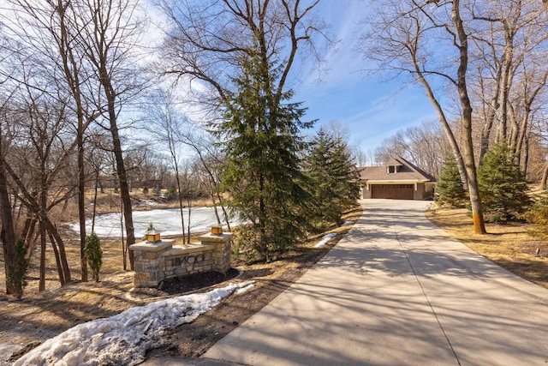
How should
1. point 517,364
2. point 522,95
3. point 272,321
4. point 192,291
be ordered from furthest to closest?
1. point 522,95
2. point 192,291
3. point 272,321
4. point 517,364

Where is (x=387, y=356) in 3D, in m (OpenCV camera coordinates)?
(1.08, 1.64, 2.45)

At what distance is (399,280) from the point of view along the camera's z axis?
4516 millimetres

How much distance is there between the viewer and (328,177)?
12.4 metres

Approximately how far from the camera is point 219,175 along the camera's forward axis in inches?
259

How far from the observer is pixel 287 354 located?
2.50m

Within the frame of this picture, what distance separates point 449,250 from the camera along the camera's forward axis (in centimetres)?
653

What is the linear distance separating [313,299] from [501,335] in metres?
2.12

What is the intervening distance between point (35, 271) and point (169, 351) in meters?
13.7

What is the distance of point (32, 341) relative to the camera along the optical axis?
317 centimetres

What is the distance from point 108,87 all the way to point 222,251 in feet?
22.5

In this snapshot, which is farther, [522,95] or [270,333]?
[522,95]

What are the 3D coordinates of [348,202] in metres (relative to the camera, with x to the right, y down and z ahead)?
(4.30, 1.14, 14.98)

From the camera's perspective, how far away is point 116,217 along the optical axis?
913 inches

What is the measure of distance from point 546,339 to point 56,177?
10326 mm

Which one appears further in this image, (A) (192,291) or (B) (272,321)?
(A) (192,291)

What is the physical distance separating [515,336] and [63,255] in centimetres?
1046

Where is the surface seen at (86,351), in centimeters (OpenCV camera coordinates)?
(-183, 164, 252)

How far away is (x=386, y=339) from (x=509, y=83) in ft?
54.3

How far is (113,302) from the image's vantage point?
4.40 m

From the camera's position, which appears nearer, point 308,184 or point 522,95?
point 308,184

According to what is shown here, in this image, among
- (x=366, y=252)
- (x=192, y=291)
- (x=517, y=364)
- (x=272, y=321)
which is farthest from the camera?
(x=366, y=252)

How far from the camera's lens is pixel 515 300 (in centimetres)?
360
